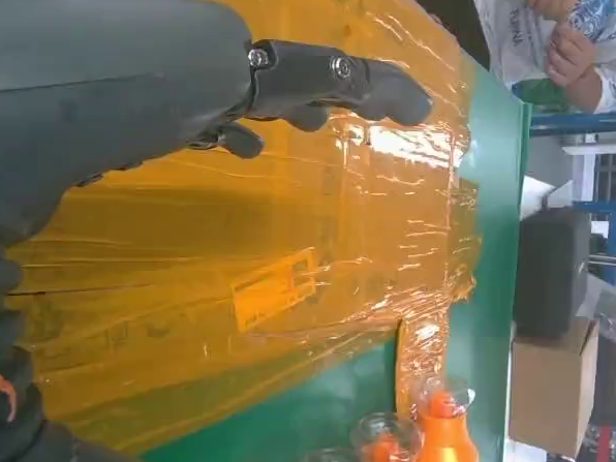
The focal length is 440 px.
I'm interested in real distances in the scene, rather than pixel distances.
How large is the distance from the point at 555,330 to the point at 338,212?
0.609 metres

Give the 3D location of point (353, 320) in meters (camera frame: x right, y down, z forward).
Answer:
(0.040, 0.077, 0.378)

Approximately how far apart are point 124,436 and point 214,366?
0.060m

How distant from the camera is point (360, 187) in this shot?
1.223 ft

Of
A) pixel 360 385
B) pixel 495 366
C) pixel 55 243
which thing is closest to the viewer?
pixel 55 243

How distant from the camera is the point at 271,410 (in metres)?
0.308

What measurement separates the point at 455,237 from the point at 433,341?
136 millimetres

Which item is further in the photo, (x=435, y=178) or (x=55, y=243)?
(x=435, y=178)

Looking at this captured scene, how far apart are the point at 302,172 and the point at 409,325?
0.228 meters

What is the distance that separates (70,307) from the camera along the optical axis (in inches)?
7.86

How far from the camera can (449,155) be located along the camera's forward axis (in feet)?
1.716

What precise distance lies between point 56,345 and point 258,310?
0.397ft

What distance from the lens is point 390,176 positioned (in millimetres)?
413

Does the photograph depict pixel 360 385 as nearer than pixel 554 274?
Yes

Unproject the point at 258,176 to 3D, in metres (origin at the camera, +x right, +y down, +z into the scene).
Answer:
(-0.030, -0.034, 0.282)

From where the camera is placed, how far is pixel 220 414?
0.272 metres

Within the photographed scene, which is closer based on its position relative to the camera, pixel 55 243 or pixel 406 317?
pixel 55 243

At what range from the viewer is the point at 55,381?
0.197 metres

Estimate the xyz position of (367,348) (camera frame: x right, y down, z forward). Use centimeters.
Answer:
(5.5, 10.9, 40.3)

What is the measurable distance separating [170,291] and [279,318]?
0.297 feet

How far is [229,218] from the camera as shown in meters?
0.266

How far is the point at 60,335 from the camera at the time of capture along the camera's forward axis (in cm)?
19.7

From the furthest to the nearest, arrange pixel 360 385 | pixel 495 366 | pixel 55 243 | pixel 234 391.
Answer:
1. pixel 495 366
2. pixel 360 385
3. pixel 234 391
4. pixel 55 243
